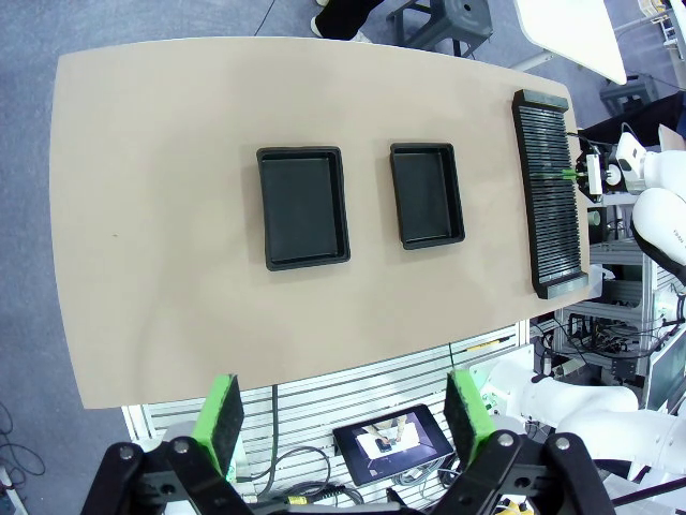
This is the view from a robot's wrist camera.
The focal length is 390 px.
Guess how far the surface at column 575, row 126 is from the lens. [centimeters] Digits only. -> 87.5
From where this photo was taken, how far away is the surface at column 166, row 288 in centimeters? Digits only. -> 55.5
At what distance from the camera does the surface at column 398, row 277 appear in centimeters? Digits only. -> 69.7
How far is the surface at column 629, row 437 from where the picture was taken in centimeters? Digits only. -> 50.2
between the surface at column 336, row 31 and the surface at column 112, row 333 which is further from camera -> surface at column 336, row 31
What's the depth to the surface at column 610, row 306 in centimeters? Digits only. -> 159.1
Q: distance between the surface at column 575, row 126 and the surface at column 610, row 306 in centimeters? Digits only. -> 116.4
